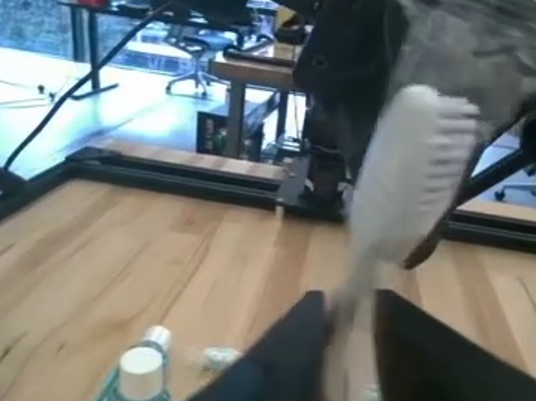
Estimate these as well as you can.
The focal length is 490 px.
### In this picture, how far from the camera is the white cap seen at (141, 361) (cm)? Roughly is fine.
Estimated at 27 cm.

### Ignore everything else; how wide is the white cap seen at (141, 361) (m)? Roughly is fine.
0.02 m wide.

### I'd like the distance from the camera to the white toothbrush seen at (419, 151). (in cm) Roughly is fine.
I'd estimate 11 cm.

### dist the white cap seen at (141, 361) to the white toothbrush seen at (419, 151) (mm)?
I get 217 mm.

